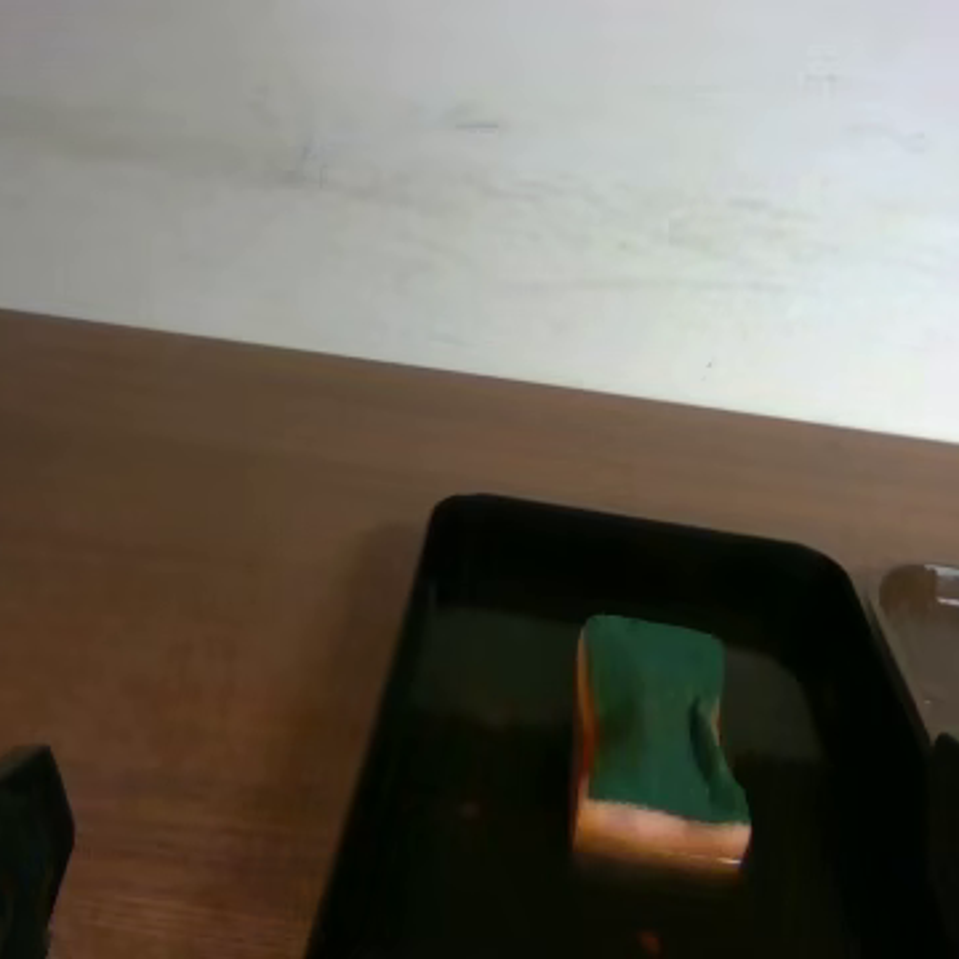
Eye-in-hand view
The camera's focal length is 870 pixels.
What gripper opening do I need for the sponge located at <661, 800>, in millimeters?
Approx. 49 millimeters
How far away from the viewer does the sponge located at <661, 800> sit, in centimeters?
Approx. 28.1 centimeters
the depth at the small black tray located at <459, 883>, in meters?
Approx. 0.274 meters
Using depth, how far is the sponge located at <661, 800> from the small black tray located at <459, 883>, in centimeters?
Approx. 7.0 centimeters
